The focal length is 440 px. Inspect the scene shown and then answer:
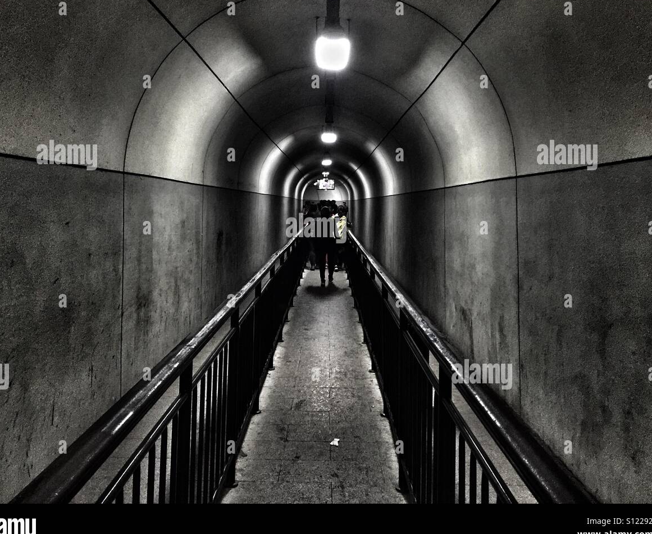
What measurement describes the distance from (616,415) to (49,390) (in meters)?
3.71

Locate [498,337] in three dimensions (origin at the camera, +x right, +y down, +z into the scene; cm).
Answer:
(180, 73, 470)

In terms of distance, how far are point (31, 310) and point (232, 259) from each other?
5.72 meters

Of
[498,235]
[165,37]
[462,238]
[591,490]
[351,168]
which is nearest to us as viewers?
[591,490]

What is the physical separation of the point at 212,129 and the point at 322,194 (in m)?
26.3

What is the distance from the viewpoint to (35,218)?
2889 millimetres

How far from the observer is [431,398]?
2.40m

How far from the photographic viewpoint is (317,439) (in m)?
3.99

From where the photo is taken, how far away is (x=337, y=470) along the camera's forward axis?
3518 mm

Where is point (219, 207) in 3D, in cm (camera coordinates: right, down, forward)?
(-184, -104, 763)

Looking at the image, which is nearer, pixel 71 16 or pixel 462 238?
pixel 71 16

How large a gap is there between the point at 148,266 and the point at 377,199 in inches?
422

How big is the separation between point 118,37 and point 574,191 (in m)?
3.59

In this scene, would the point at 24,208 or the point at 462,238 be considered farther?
the point at 462,238

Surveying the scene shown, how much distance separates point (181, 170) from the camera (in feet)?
19.0

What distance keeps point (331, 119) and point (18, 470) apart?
8.06 m

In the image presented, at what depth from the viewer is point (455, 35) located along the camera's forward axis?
425 cm

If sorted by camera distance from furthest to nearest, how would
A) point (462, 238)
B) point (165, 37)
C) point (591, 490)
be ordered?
point (462, 238) → point (165, 37) → point (591, 490)

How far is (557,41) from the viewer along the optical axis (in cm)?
299

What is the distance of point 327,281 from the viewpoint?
13233 mm

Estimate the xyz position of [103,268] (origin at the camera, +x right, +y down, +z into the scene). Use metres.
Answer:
(-1.96, 0.01, 3.87)

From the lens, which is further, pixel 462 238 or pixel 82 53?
pixel 462 238

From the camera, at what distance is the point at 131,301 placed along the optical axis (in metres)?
4.48
